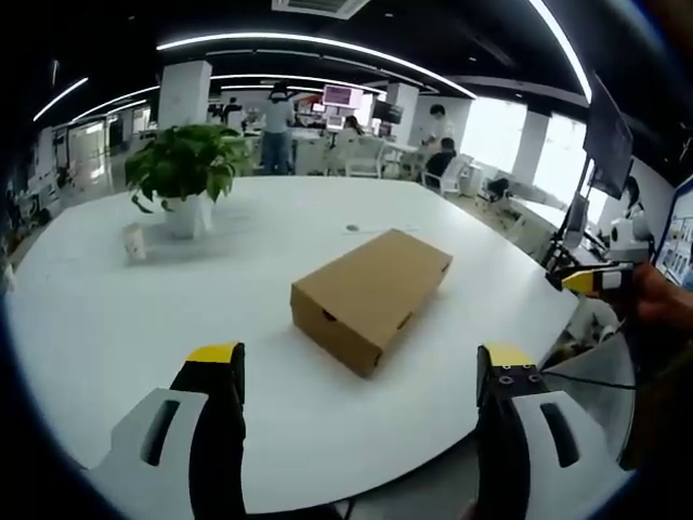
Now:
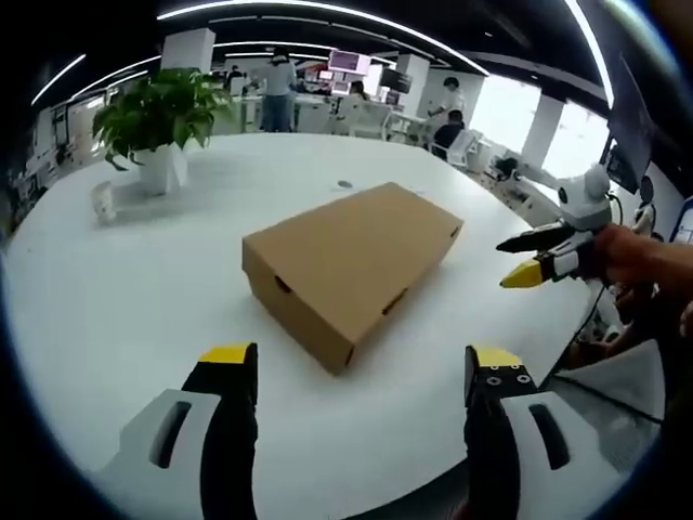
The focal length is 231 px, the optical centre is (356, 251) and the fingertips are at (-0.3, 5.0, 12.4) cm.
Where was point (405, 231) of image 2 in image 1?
[408, 271]
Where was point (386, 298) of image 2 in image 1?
[399, 318]
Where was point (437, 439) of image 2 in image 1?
[446, 418]
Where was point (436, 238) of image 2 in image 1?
[431, 273]
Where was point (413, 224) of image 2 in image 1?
[413, 265]
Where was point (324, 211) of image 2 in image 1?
[347, 260]
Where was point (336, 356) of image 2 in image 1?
[365, 363]
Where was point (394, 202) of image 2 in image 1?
[398, 247]
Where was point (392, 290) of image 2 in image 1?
[402, 313]
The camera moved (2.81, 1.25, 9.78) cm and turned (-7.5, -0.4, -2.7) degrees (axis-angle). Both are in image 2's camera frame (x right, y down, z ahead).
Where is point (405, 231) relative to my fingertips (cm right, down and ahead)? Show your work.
Same point in image 1: (408, 271)
Lens distortion: too large to triangulate
Depth ≈ 28.9 cm
Right of the camera ≈ 6.3 cm
Down from the camera ≈ -2.6 cm
Offset = (right, down, depth) - fingertips = (6.3, -2.6, 28.9) - (-0.3, 5.0, 12.4) = (6.6, -7.6, 16.5) cm
Between the fingers? no
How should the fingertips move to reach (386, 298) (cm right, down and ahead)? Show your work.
Same point in image 1: (399, 318)
Lens distortion: too large to triangulate
Depth ≈ 20.0 cm
Right of the camera = (x - centre x) × depth / focal length = (386 - 356) × 20.0 / 231 = 2.6 cm
Down from the camera = (y - centre y) × depth / focal length = (298 - 251) × 20.0 / 231 = 4.1 cm
Offset = (right, down, depth) - fingertips = (2.6, 4.1, 20.0) - (-0.3, 5.0, 12.4) = (2.9, -0.9, 7.6) cm
Between the fingers? no
